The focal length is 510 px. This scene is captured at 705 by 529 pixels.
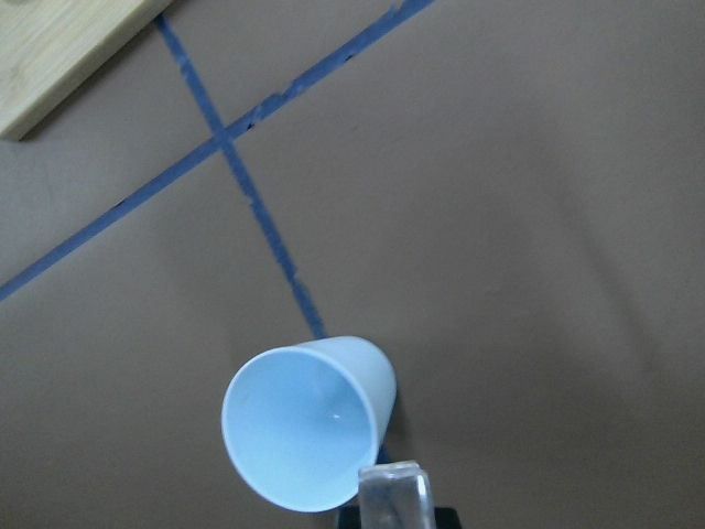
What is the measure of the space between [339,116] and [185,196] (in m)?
0.119

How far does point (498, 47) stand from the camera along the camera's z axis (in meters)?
0.274

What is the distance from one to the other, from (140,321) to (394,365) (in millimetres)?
186

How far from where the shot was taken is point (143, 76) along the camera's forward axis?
34.7 centimetres

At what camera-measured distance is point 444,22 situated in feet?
0.926

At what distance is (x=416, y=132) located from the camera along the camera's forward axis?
0.954 feet

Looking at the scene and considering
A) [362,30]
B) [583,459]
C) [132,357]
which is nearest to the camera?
[583,459]

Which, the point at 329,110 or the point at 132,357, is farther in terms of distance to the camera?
the point at 132,357

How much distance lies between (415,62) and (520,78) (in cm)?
5.8

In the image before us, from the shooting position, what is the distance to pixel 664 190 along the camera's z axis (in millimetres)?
253

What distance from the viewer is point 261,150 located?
12.69 inches

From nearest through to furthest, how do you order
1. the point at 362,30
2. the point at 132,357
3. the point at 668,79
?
the point at 668,79
the point at 362,30
the point at 132,357

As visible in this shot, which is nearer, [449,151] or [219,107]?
[449,151]

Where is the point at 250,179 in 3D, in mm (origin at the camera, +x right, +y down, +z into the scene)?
(-66, -54, 326)

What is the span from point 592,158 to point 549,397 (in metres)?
0.129

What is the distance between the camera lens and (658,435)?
0.855 ft

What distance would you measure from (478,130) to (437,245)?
67 mm

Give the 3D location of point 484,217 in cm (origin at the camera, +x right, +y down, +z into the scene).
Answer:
(7.2, -2.5, 28.2)

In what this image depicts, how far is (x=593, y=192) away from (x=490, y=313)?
0.272 feet

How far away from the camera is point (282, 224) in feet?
1.053

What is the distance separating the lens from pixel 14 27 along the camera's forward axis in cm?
36.1

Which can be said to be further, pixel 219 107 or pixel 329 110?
pixel 219 107

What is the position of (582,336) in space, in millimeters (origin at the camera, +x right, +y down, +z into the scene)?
(121, 39, 269)
